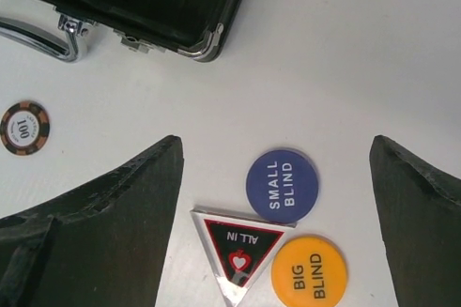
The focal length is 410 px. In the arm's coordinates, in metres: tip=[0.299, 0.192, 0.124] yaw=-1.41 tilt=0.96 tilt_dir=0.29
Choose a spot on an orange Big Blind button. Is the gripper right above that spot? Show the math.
Orange Big Blind button: pixel (309, 268)
Where the gripper would land: (309, 134)
Error right in the picture ≈ 0.000 m
Error up in the picture ≈ -0.086 m
Picture right, in the arm's axes = (cos(yaw), sin(yaw)) = (cos(-1.41), sin(-1.41)) = (0.160, -0.987)
Picture up, in the arm's axes = (-sin(yaw), cos(yaw)) = (0.987, 0.160)
Move = error right · picture right + error up · picture up = 0.000 · (0.160, -0.987) + (-0.086) · (0.987, 0.160) = (-0.085, -0.014) m
Goal = tip + move = (0.299, 0.192) + (-0.085, -0.014) = (0.214, 0.178) m
Distance to move = √((-0.085)² + (-0.014)²) = 0.086 m
Lined up (within 0.02 m)? 0.086 ≥ 0.02, so no
